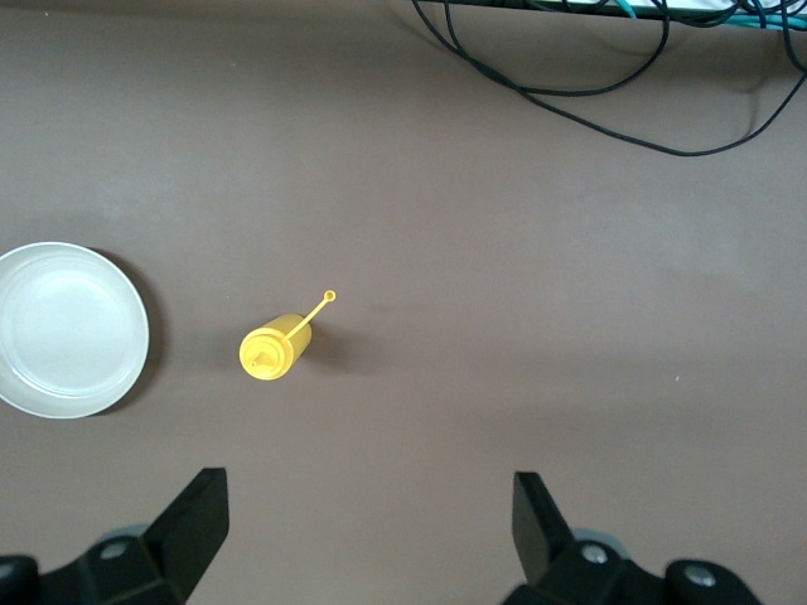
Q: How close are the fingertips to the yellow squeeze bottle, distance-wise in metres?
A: 0.289
